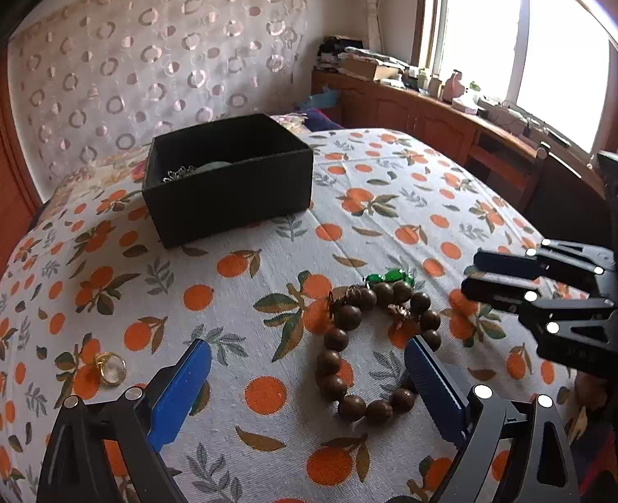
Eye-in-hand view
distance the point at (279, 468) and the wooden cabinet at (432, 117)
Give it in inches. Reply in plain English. 59.1 inches or so.
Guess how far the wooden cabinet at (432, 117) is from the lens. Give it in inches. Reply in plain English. Somewhere near 44.3 inches.
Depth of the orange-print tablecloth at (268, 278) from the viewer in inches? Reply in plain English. Depth: 6.5 inches.
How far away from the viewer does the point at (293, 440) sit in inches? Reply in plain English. I'd say 3.8 inches.
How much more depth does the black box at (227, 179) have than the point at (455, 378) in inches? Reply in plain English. It's 3.5 inches deeper.
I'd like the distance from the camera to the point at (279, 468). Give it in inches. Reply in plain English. Its depth is about 3.4 inches.
